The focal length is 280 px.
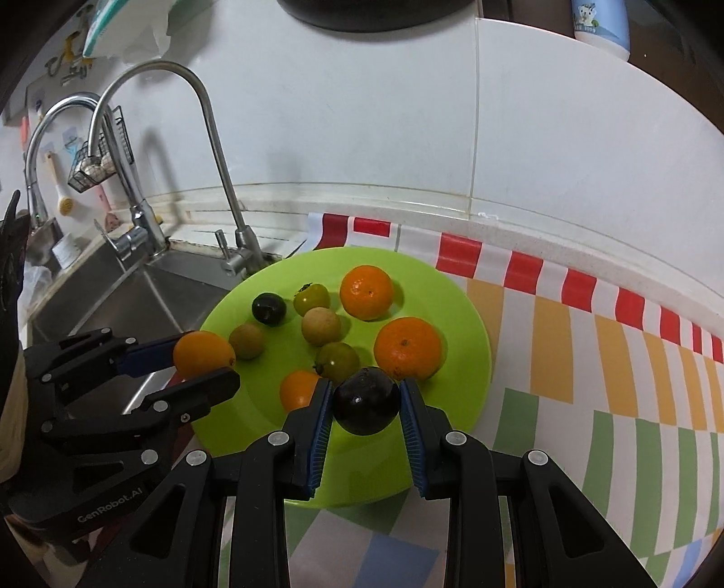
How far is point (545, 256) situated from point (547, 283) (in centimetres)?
2.7

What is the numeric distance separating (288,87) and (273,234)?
0.189 m

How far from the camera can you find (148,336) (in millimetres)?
258

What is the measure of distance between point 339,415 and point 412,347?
6.5 cm

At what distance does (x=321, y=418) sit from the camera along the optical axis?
9.0cm

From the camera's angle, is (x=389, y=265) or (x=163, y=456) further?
(x=389, y=265)

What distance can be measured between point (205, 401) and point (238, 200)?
1.090 ft

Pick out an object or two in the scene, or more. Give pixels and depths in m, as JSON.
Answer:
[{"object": "dark purple round fruit", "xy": [366, 400], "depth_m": 0.104}]

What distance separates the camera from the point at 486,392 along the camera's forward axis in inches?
5.84

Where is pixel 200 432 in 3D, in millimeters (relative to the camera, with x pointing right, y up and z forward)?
(-103, -75, 140)

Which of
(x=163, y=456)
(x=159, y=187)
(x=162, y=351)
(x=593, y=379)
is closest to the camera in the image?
(x=163, y=456)

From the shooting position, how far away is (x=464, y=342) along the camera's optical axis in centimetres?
18.0

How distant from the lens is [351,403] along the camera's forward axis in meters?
0.105

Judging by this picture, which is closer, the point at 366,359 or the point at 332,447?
the point at 332,447

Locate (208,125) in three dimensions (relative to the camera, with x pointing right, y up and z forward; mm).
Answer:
(-141, 167, 179)

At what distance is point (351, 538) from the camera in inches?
4.40

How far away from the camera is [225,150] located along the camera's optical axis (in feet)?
1.016

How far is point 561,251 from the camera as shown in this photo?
8.70 inches
